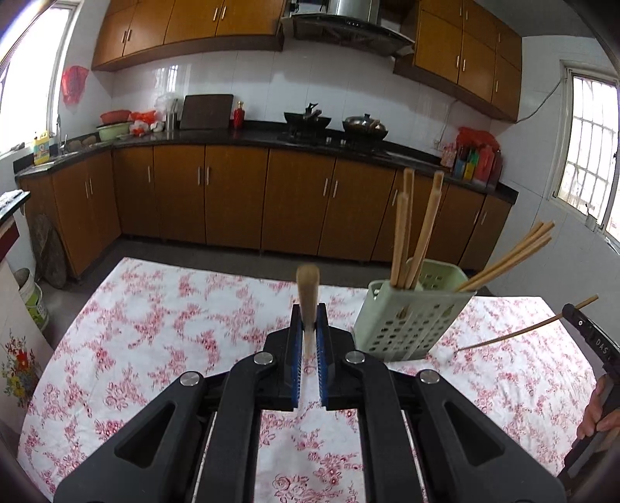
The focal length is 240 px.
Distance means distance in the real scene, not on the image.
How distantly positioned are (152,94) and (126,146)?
721 mm

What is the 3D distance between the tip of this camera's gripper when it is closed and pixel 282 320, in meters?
0.224

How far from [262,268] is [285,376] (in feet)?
4.696

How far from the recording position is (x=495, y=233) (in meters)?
1.521

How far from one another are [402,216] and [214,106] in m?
1.840

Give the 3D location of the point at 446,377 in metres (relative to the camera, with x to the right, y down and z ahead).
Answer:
(0.207, 0.190, 0.280)

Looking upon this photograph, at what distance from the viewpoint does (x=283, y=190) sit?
1.333 metres

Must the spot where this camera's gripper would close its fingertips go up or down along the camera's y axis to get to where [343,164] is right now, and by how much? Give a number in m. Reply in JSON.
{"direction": "up", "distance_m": 0.521}

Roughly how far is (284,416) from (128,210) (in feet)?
5.660

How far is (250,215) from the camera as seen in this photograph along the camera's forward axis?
4.605 ft

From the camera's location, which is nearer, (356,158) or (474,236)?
(356,158)

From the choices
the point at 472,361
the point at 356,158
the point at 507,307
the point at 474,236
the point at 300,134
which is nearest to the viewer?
the point at 472,361

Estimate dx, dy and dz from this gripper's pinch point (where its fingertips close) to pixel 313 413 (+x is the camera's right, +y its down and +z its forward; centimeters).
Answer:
(0.5, 14.9, 9.6)

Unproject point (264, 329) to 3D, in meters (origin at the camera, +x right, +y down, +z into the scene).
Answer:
(-0.063, 0.110, 0.323)

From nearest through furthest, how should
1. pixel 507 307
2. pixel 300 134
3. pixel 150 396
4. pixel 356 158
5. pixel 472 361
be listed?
pixel 150 396 < pixel 472 361 < pixel 507 307 < pixel 356 158 < pixel 300 134

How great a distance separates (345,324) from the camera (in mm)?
358

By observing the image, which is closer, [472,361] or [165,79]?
[472,361]

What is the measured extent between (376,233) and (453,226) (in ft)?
1.964

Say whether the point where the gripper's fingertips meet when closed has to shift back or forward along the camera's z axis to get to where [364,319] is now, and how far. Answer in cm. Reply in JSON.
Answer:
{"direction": "forward", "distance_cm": 15.5}

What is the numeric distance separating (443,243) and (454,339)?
1.421 meters

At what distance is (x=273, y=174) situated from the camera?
1280 millimetres

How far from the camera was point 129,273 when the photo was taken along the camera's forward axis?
35.1 centimetres

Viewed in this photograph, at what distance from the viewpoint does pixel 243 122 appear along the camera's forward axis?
155.5 cm

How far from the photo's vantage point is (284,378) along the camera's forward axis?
6.8 centimetres

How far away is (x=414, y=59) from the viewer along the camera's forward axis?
1065mm

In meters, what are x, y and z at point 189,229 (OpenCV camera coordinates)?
(-0.786, -0.144, 1.429)

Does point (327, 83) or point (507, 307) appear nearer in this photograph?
point (507, 307)
